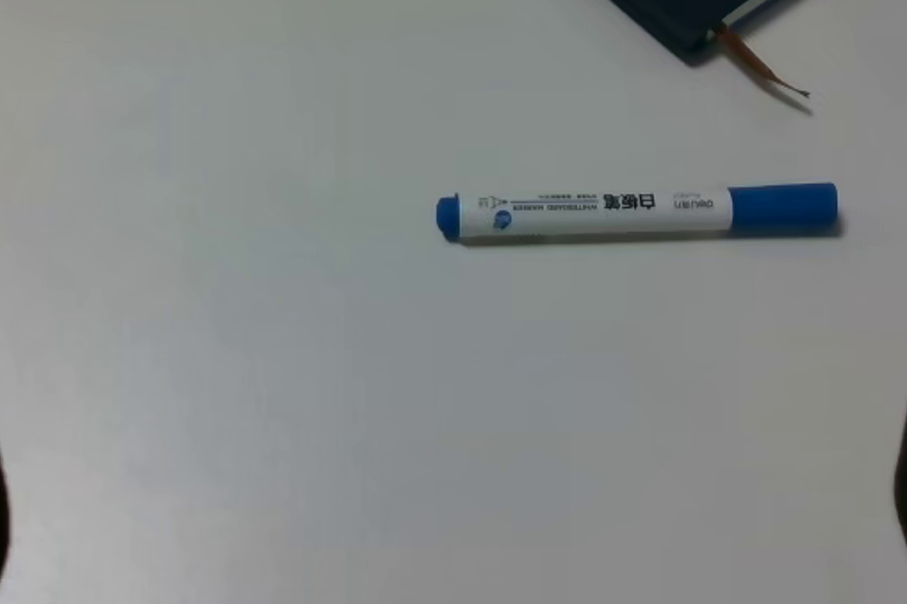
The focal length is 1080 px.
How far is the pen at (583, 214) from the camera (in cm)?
38.2
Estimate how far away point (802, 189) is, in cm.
39.0
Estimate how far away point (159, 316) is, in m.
0.375
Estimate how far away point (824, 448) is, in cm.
10.8
